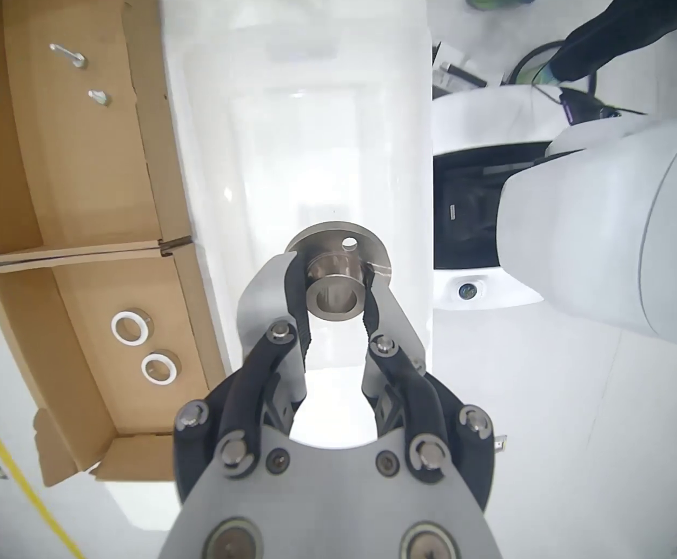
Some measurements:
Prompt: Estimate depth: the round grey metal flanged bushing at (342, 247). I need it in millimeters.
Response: 129mm

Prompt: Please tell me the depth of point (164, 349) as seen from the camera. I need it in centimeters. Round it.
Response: 35cm

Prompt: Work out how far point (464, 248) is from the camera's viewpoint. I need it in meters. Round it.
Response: 0.75m

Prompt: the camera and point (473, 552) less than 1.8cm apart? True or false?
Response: False

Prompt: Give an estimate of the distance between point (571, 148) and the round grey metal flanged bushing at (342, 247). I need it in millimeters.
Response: 334mm

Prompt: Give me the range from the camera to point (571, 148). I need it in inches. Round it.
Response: 11in

